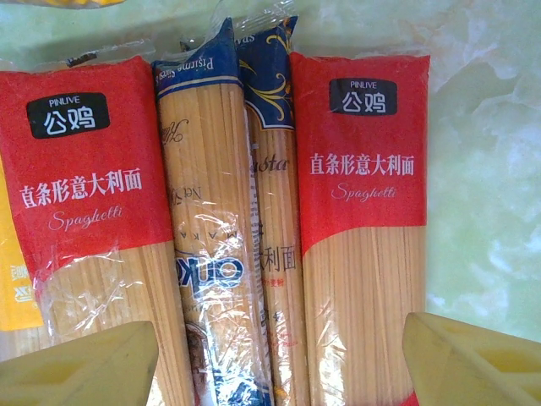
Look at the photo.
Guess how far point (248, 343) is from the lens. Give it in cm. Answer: 18.2cm
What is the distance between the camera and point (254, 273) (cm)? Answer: 18.5cm
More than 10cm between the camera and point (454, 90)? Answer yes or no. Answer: yes
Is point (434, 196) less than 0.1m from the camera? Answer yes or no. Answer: no
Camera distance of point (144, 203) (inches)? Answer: 6.9in
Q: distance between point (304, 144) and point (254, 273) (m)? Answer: 0.079m
